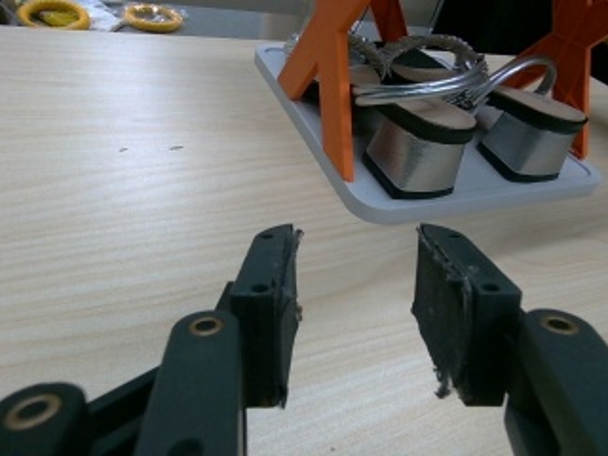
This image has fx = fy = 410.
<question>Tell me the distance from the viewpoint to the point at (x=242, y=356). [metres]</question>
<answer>0.068</answer>
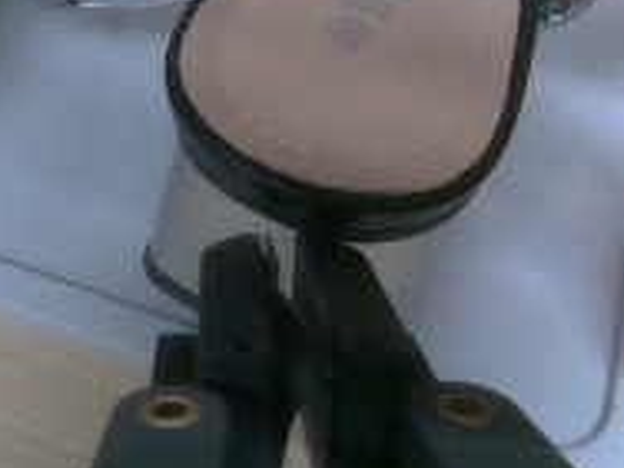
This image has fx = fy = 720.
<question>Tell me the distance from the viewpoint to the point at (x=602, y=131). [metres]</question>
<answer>0.180</answer>
